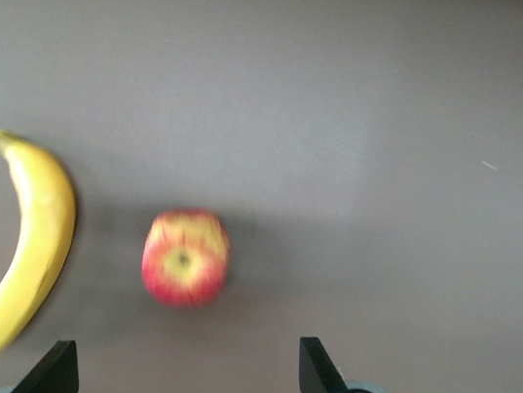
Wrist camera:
So is the apple closer to the fingertips, or the banana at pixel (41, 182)?
The apple.
